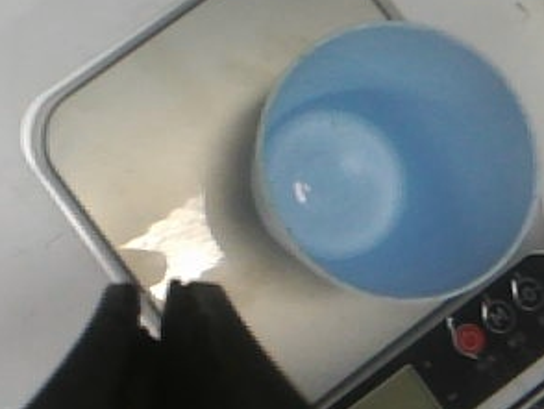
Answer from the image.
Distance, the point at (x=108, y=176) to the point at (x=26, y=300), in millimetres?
65
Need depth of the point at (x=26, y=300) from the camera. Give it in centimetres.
34.0
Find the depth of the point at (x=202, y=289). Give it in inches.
4.6
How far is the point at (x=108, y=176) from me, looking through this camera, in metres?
0.312
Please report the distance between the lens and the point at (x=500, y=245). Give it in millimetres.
255
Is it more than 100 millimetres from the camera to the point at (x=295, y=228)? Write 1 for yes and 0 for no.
1
